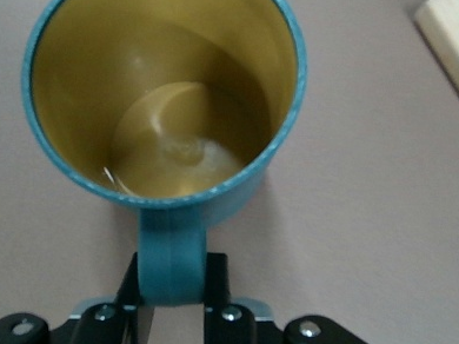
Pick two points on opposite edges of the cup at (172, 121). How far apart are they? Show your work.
Actual span ≈ 7.6 cm
Edges: (28, 46), (264, 169)
Span in pixels = √((264 − 28)² + (169 − 46)²) = 266 px
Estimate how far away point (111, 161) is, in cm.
21.6
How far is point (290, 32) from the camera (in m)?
0.130
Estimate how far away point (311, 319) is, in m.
0.114
